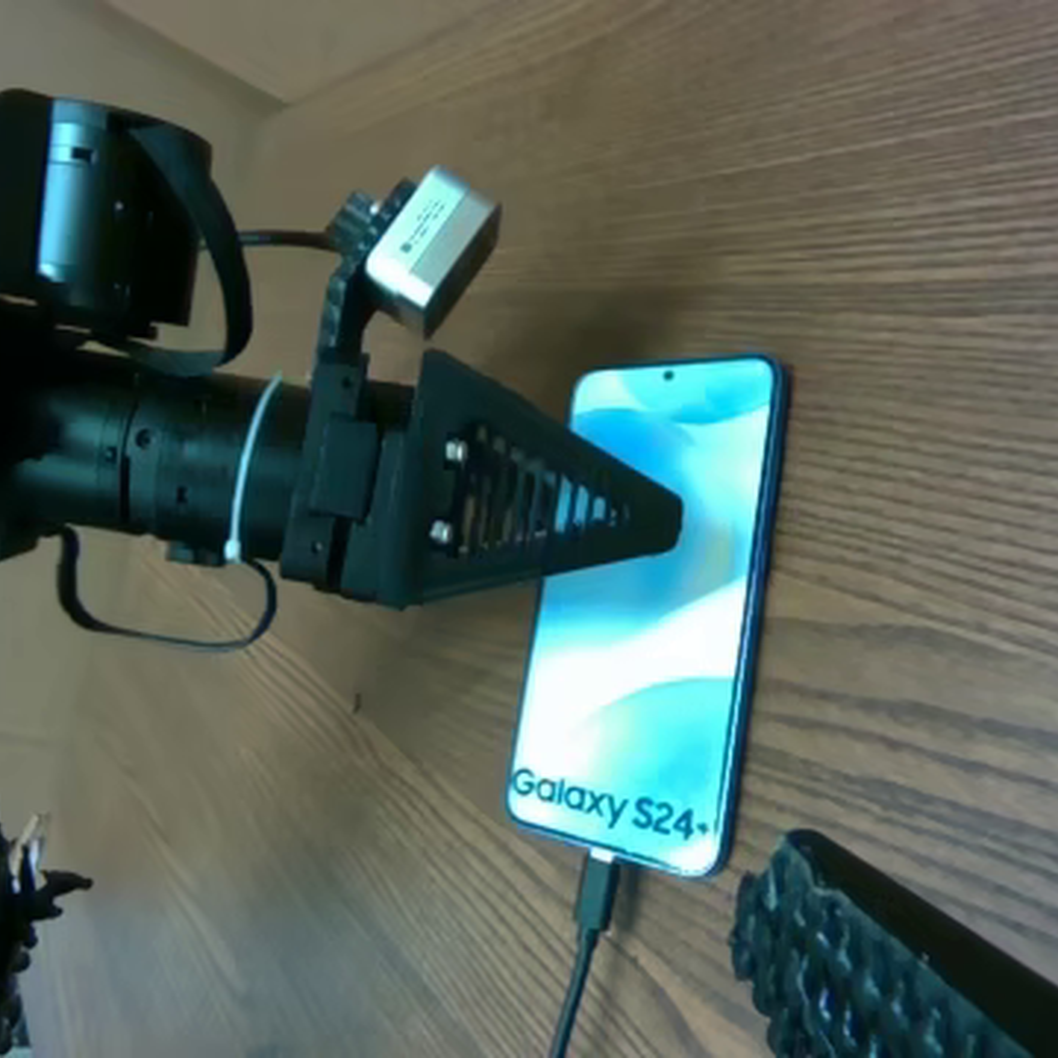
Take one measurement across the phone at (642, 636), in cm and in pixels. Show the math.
True span ≈ 15.9 cm
Edge pixels: (614, 853), (678, 363)
Apparent span = sqrt((678 - 614)^2 + (853 - 363)^2) = 494 px
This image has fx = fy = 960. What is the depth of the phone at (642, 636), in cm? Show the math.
Depth = focal length * true span / apparent span = 960 * 15.9 / 494 = 30.9 cm
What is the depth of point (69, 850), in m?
0.799
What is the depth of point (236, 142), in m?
0.803
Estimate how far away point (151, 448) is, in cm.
27.3
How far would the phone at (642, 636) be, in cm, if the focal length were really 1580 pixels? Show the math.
Depth = focal length * true span / apparent span = 1580 * 15.9 / 494 = 50.9 cm
